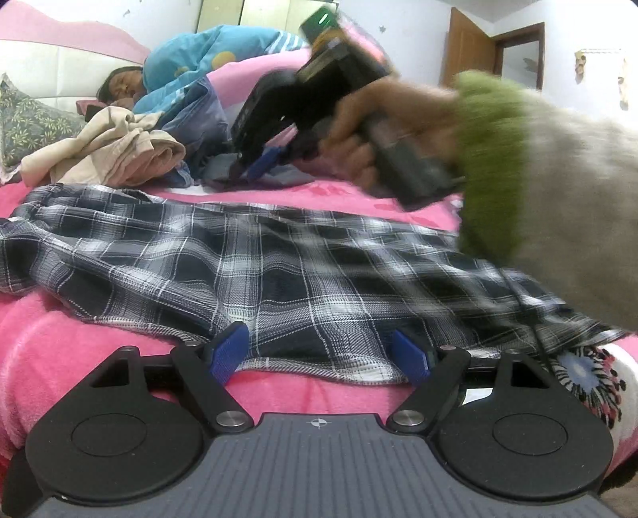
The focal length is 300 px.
Q1. What is the direct line distance between the person seen at (123, 85) and the pink blanket seen at (80, 342)?
A1. 112.4 cm.

Q2. Estimate how far from the lens the black-and-white plaid shirt seen at (247, 271) is.
A2. 19.3 cm.

Q3. The beige garment seen at (119, 155) — depth?
A3. 31.9 cm.

Q4. Which is farther out, point (236, 283) or the person seen at (123, 85)?
A4. The person seen at (123, 85).

Q5. How far off is the pink blanket seen at (80, 342) from whoever took this picture?
A5. 9.9 cm.

Q6. What's the depth of the blue garment seen at (195, 116) in this frame?
A6. 42.2 cm.

Q7. In this picture, how far from the camera is point (104, 123)?
A7. 32.2 cm.

